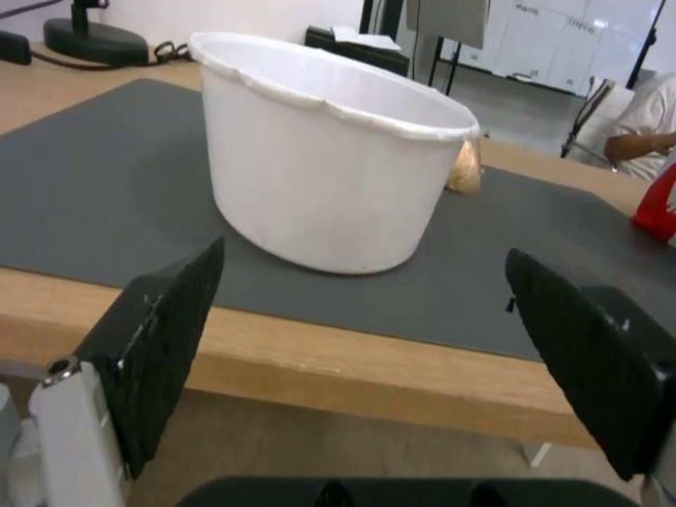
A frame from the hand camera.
Tell me the distance from the viewpoint to the bowl near [317, 162]. In m, please.
Answer: 0.20
How far into the scene is the spot at pixel [493, 41], counting from the camera? In m, please.
Answer: 2.47
Camera-to-spot at pixel [545, 68] range? In m, please.
Answer: 2.54
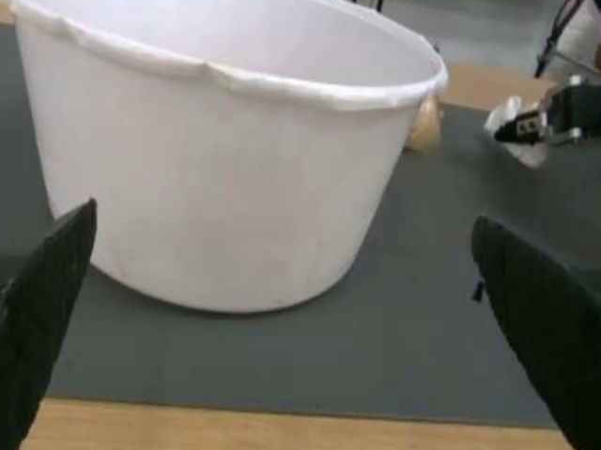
Tell me the distance from the viewpoint to the bowl near [209, 168]. In m, please.
Answer: 0.17
How far into the scene is the spot at pixel [428, 421], counting from the camera? In m, please.
Answer: 0.20
Camera-to-spot at pixel [200, 209] range? In m, please.
Answer: 0.18
